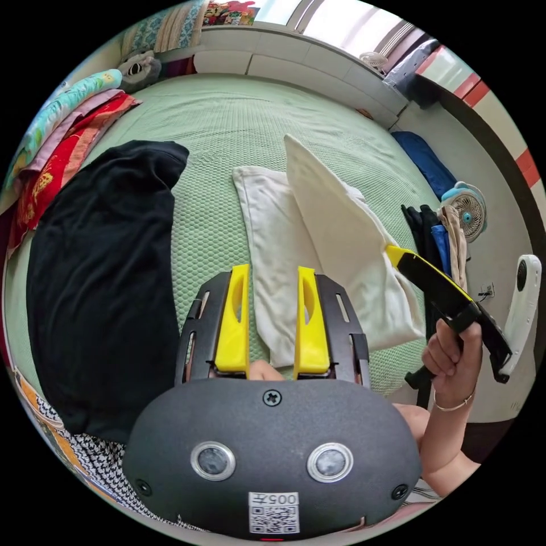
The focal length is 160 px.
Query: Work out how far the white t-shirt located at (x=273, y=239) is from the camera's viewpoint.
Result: 0.230 meters
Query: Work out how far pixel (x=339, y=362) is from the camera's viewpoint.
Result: 0.063 meters
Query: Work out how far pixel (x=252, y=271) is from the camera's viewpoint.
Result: 0.213 meters
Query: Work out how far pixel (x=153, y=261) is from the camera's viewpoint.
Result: 0.140 meters
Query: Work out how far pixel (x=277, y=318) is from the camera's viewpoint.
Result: 0.210 meters
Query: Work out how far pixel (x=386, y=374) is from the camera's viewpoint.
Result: 0.232 meters
